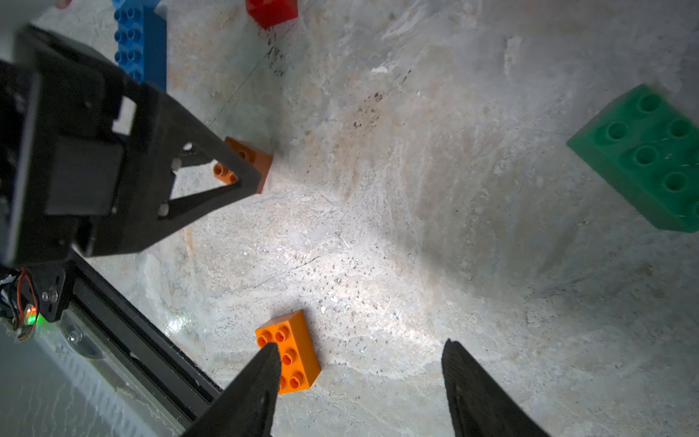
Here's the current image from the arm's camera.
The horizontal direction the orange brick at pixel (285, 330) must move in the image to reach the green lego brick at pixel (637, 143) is right.
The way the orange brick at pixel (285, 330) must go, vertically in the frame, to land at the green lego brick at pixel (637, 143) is up.
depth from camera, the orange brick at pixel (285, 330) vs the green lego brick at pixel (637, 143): farther
